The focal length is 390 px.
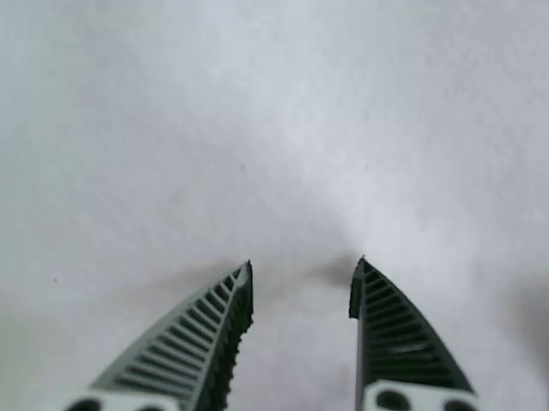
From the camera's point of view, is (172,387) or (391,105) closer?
(172,387)

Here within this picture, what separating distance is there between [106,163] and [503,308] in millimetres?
153

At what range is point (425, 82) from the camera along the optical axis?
5.54 inches

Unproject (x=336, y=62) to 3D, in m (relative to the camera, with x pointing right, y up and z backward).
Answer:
(0.022, 0.052, -0.139)

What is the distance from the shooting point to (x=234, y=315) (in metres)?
0.100

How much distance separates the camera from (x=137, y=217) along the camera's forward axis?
138mm

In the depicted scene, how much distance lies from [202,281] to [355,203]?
0.062m

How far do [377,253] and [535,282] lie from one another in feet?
0.200

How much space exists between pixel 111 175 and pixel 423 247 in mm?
115

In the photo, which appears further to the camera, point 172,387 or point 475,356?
point 475,356

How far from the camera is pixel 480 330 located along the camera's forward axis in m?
0.144

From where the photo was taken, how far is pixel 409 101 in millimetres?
141

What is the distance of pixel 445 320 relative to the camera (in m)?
0.143

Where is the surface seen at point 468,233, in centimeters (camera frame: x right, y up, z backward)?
(7.1, -1.0, -14.3)

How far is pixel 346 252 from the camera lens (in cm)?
14.1

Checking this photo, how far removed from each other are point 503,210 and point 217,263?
107 mm

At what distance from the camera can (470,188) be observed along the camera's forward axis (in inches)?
5.61

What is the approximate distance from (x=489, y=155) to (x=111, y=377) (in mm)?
139

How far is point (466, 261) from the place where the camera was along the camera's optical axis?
0.469 feet

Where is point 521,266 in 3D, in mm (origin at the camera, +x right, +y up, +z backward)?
(92, -22, -144)
